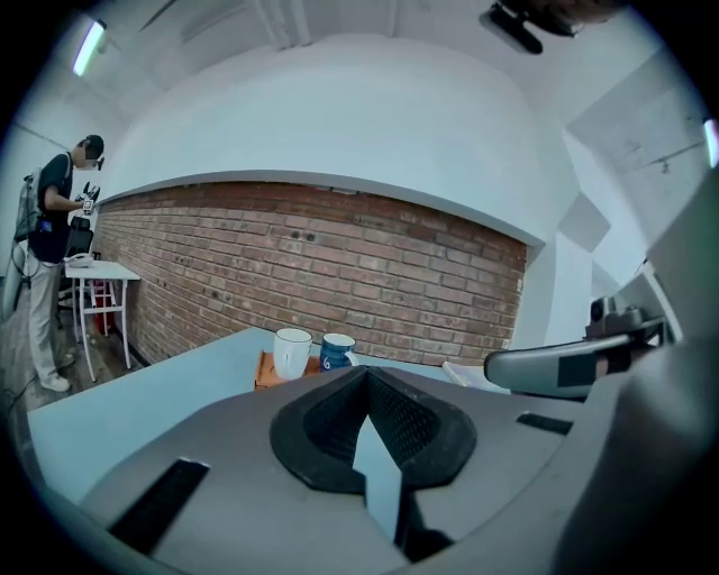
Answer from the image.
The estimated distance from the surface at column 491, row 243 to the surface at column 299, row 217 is 88.7 centimeters.
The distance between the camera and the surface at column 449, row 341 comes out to 67.8 centimeters.
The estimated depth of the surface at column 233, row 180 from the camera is 63.4 centimeters.
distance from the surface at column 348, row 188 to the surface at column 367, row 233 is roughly 20.0 centimeters
